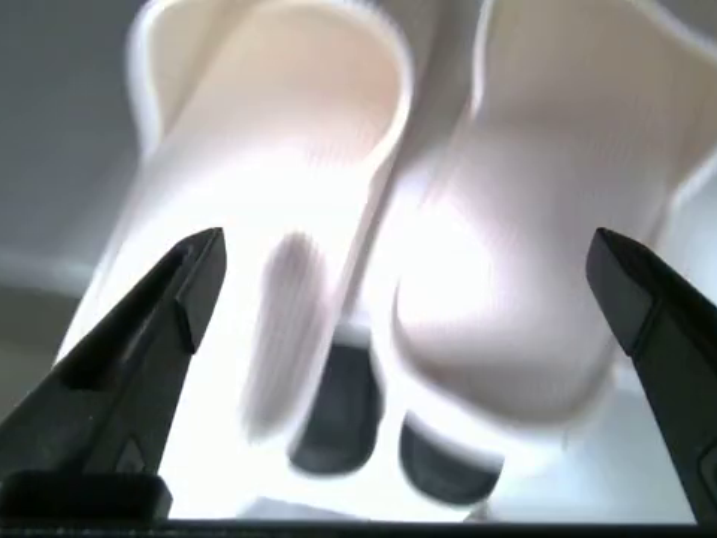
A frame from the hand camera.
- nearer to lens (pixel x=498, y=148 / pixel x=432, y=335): pixel x=432, y=335
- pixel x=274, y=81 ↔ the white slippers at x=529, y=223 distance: 0.105 meters
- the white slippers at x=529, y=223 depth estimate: 0.172 meters
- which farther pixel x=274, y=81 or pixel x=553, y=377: pixel x=274, y=81
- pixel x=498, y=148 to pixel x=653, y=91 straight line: 0.062 meters
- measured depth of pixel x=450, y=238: 0.168 meters
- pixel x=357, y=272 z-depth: 0.171 meters
